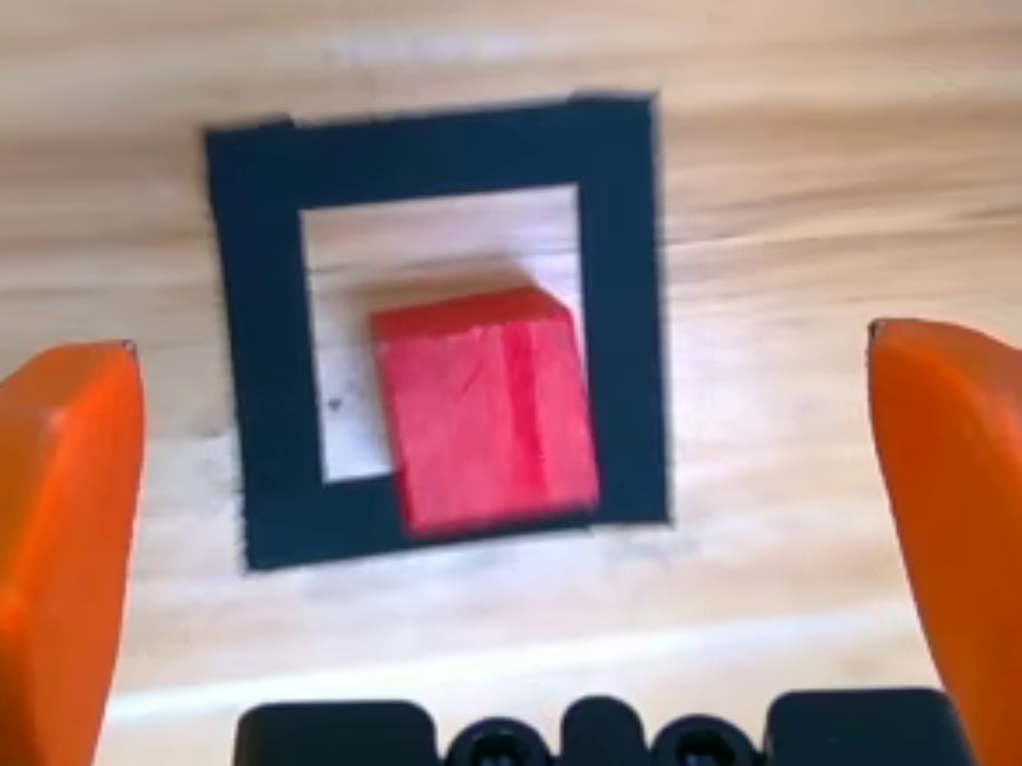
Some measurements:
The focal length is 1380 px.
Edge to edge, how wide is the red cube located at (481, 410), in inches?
~1.6 in
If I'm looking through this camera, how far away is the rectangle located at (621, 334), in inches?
~12.6 in
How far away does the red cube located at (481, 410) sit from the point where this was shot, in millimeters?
~283 mm
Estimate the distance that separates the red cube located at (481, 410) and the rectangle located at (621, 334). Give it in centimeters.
~5.3 cm
